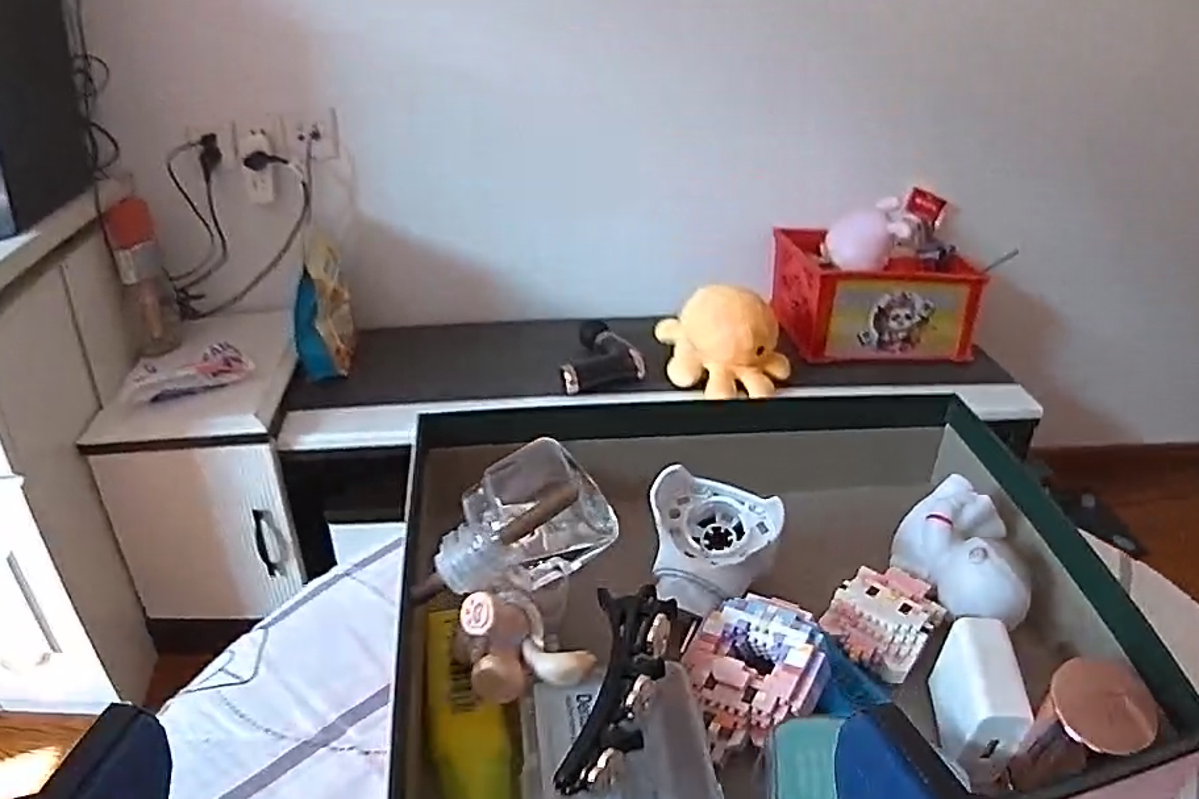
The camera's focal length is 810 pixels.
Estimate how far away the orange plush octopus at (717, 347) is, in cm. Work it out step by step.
True span ≈ 17.1 cm
Edge pixels: (666, 364), (778, 328)
Span in the image = √((778 - 666)² + (364 - 328)²) = 118 px
Distance from the camera = focal length · true span / span in the image = 810 · 17.1 / 118 = 117.4 cm
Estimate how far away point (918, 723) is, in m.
0.264
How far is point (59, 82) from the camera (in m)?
0.990
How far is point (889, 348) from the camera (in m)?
1.185
